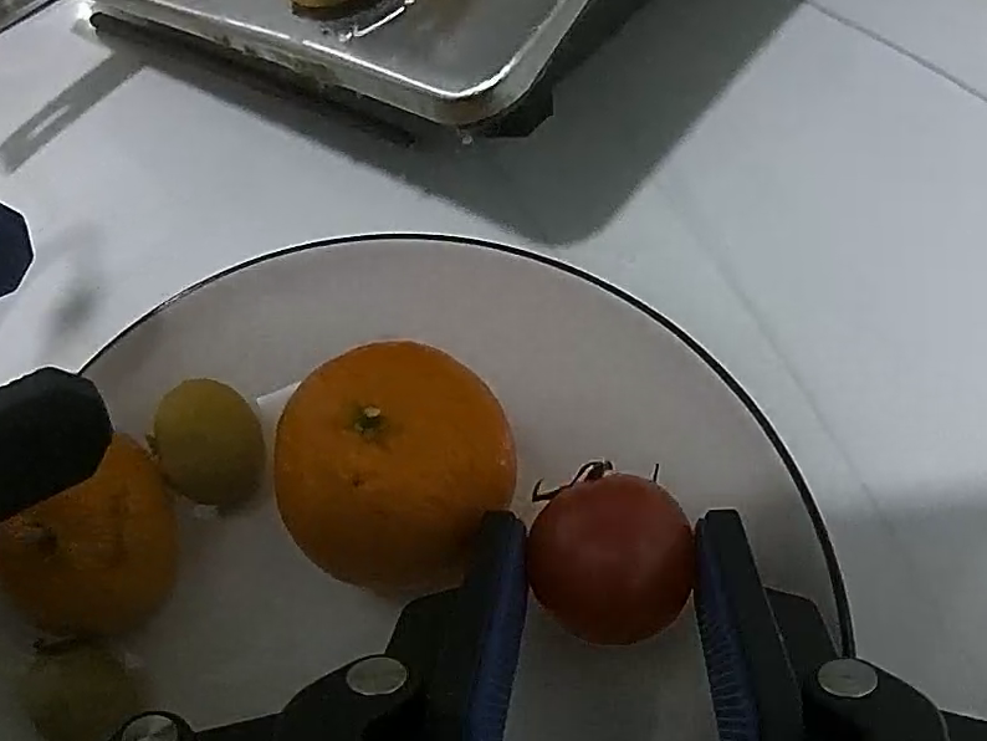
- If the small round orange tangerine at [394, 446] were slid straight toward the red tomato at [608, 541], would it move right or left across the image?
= right
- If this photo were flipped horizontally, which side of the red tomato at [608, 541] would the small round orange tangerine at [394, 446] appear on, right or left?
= right
